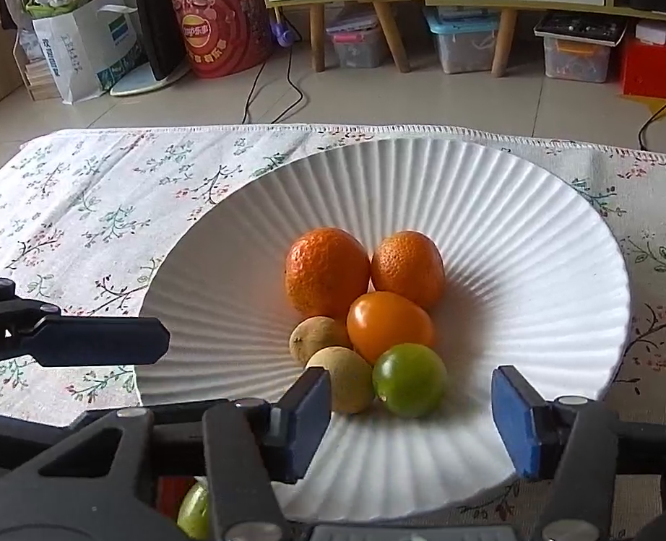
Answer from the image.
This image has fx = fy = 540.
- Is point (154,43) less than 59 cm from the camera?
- No.
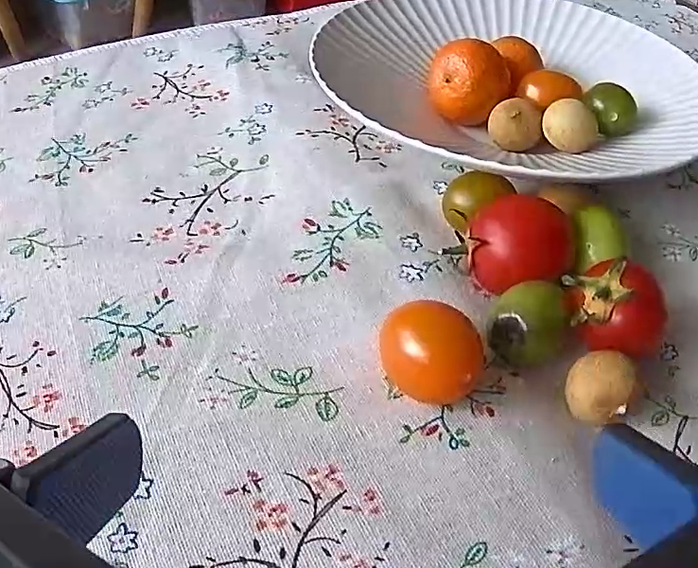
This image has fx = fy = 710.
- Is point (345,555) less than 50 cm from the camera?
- Yes.
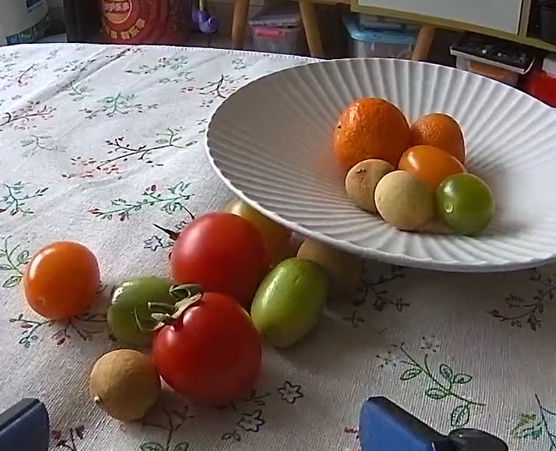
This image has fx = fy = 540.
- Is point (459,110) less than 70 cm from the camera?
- Yes.
